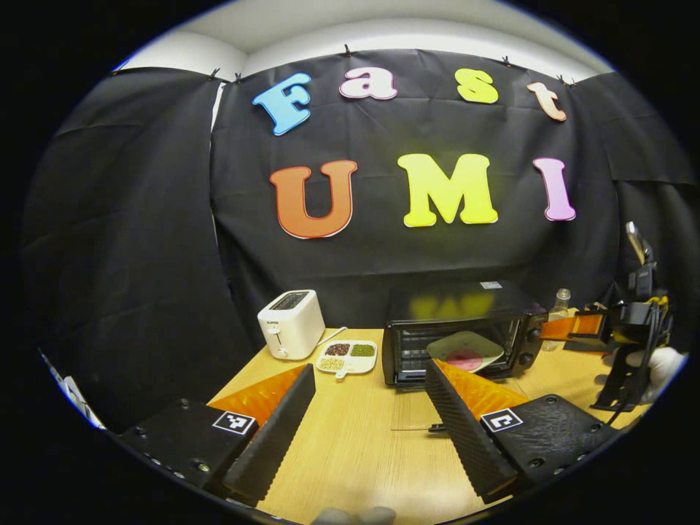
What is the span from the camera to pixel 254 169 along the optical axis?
2.383ft

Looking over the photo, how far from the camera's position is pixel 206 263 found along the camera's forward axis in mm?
685

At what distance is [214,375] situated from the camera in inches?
25.43

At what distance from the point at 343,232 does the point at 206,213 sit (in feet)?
1.613

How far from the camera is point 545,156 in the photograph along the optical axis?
57.0 cm

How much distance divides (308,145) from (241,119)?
332 mm

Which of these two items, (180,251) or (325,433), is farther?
(180,251)

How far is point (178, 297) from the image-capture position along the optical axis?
0.579m

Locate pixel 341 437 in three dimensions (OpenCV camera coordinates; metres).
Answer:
(-0.026, 0.357, 0.307)

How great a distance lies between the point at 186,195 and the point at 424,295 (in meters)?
0.797

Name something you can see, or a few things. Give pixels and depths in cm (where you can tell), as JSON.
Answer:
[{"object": "small white divided dish", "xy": [347, 357], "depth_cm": 54.6}, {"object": "small clear bottle", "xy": [558, 310]}, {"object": "white toaster", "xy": [290, 324], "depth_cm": 53.3}, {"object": "black electric oven", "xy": [461, 331]}]

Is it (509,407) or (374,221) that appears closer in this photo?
(509,407)

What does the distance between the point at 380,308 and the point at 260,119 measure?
929 mm

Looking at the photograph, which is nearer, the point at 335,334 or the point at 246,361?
the point at 335,334

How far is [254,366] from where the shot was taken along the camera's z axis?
0.536 metres

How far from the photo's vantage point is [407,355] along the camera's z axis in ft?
1.571

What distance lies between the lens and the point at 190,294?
623 millimetres

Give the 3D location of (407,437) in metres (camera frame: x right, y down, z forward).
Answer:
(0.091, 0.350, 0.287)
